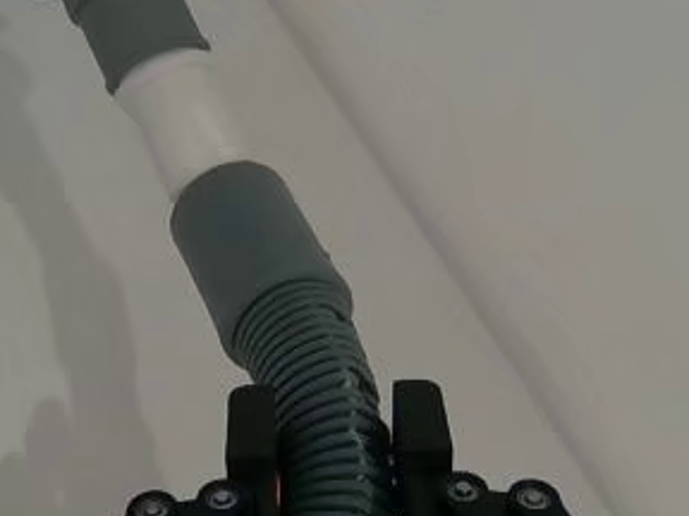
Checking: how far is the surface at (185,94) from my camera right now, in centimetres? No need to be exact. 20 cm
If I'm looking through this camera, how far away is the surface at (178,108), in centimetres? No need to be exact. 19 cm
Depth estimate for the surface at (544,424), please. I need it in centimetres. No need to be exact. 48 cm
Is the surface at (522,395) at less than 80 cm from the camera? yes
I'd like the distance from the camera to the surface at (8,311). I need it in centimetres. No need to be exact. 31 cm
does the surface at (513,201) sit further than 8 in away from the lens yes
